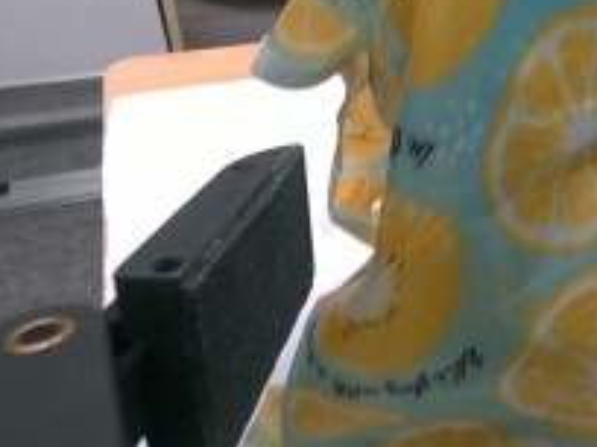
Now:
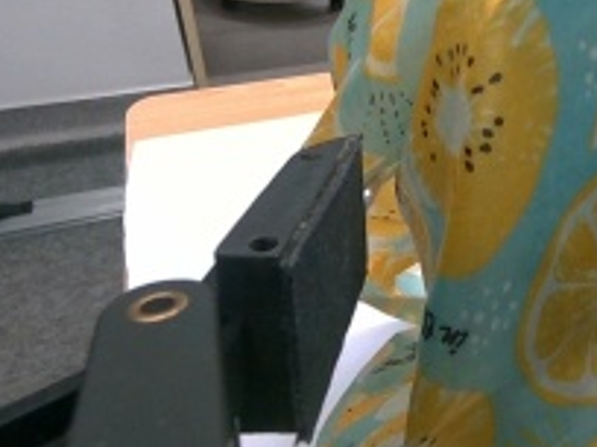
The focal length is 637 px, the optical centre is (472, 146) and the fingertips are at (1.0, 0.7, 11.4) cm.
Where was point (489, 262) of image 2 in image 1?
[454, 72]
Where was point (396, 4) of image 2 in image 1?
out of view
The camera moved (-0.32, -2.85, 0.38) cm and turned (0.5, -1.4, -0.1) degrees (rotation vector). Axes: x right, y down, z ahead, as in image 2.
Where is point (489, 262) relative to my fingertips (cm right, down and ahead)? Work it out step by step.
In image 1: (454, 72)
Lens distortion: small
Corrected for the turn = (454, 72) rotated by (-0.5, 1.4, 0.1) degrees = (470, 78)
Parallax in y = 78 - 262 = -184 px
Pixels from centre = 78 - 146 = -68 px
Depth = (focal length * move down - pixels from centre * move ahead) / parallax = (637 * (-2.85) - (-68) * 0.38) / (-184) = (-1815.45 - (-25.84)) / (-184) = -1789.61 / (-184) = 9.7 cm
Right of the camera = (x - centre x) * depth / focal length = (489 - 472) * 9.7 / 637 = 0.3 cm
Down from the camera = (y - centre y) * depth / focal length = (262 - 146) * 9.7 / 637 = 1.8 cm
From the fingertips = (right, down, depth) - fingertips = (0.3, 1.8, 9.7) - (1.0, 0.7, 11.4) = (-0.7, 1.1, -1.7) cm
Between the fingers? yes
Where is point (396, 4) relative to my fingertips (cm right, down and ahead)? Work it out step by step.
In image 1: out of view, so can't triangulate
Depth: about 11.1 cm
Right of the camera = (x - centre x) * depth / focal length = (396 - 472) * 11.1 / 637 = -1.3 cm
Down from the camera = (y - centre y) * depth / focal length = (4 - 146) * 11.1 / 637 = -2.5 cm
From the fingertips = (right, down, depth) - fingertips = (-1.3, -2.5, 11.1) - (1.0, 0.7, 11.4) = (-2.3, -3.2, -0.3) cm
Between the fingers? no
